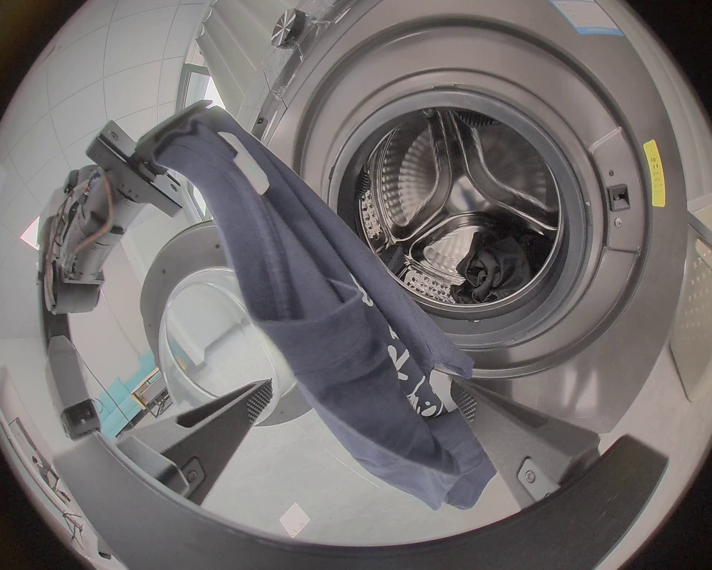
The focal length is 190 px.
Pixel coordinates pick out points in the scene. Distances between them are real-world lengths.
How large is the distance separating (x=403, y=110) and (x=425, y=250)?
429mm

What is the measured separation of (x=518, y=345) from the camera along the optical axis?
19.6 cm

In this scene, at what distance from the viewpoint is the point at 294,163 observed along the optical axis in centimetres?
24.9

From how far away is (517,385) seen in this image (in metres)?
0.220

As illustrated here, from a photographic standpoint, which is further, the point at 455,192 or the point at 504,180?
the point at 455,192

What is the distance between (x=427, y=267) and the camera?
540 mm

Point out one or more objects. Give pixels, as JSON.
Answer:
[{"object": "cloth", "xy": [350, 350]}]

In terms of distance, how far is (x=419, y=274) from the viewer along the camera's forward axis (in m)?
0.545

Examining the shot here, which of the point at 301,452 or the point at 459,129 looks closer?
the point at 459,129

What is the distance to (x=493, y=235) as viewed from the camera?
33.6cm

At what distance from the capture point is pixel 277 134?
23.0 centimetres

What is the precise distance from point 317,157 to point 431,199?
316 millimetres

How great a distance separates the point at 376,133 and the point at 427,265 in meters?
0.424

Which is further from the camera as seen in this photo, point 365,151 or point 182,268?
point 182,268

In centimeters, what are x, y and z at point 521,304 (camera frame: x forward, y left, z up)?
(21.2, -22.4, -2.8)

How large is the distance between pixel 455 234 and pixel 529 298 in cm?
28.6

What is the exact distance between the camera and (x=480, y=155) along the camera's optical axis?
0.312 m

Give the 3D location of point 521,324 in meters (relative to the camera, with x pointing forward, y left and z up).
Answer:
(0.185, -0.198, -0.049)
